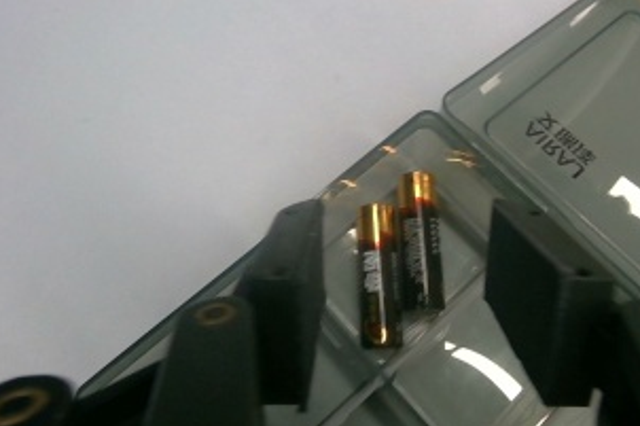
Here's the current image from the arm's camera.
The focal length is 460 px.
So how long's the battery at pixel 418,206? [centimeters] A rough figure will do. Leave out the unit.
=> 5
